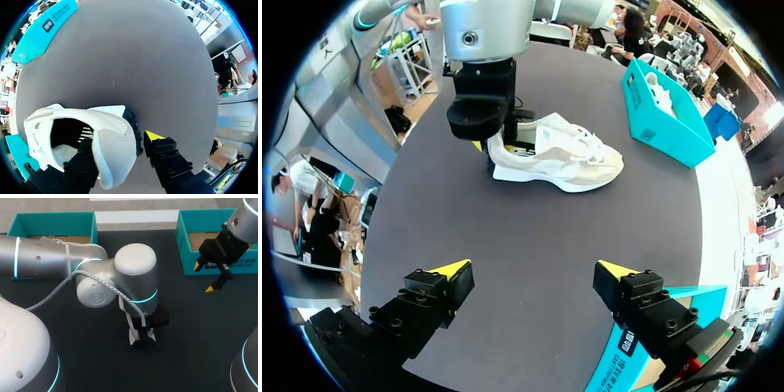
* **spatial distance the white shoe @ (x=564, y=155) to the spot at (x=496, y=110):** 0.142 m
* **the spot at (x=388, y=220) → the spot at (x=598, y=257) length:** 0.494 m
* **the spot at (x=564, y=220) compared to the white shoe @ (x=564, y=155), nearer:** The white shoe @ (x=564, y=155)
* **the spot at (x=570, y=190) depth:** 0.346 m
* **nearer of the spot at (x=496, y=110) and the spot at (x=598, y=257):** The spot at (x=496, y=110)
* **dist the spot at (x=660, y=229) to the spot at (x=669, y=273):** 0.124 m
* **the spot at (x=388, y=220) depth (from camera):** 0.306 m
